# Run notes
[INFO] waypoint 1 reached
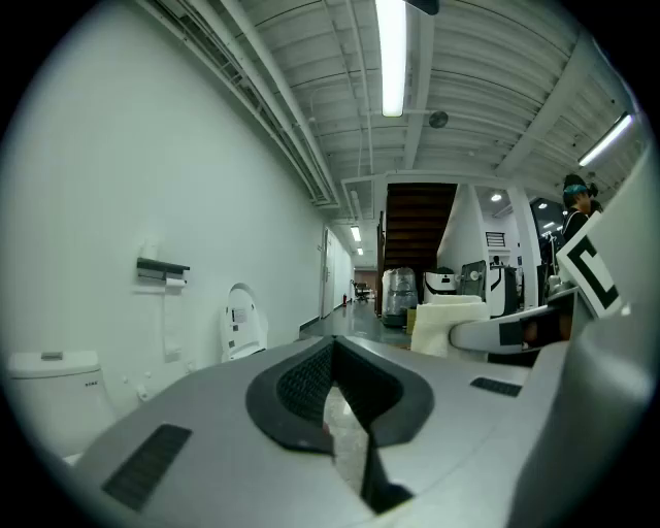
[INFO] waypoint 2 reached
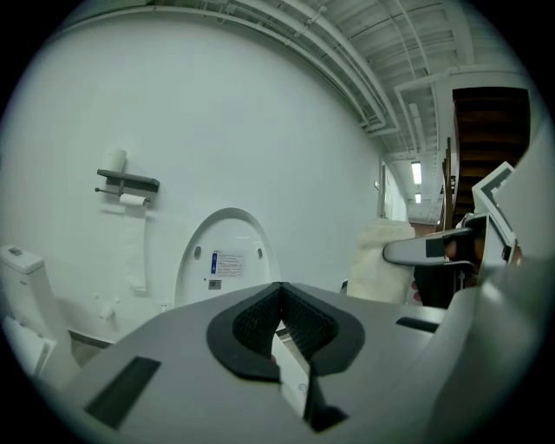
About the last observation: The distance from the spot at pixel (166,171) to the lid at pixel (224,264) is 0.50 meters.
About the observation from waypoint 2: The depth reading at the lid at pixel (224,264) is 0.48 meters.
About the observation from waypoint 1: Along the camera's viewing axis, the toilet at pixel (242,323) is 0.97 meters out.
